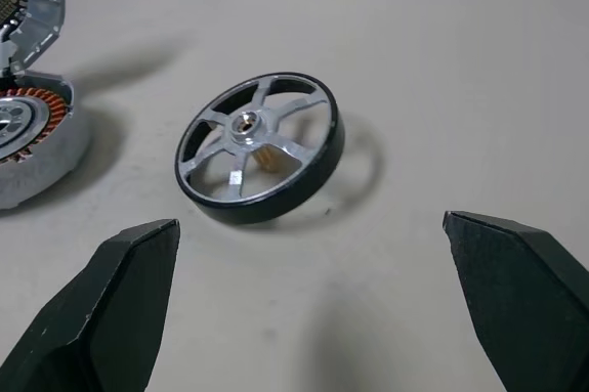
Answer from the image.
How wide is the shiny spoked rotor at <248, 123> from the gripper's point of view? Roughly is fine.

approximately 8 cm

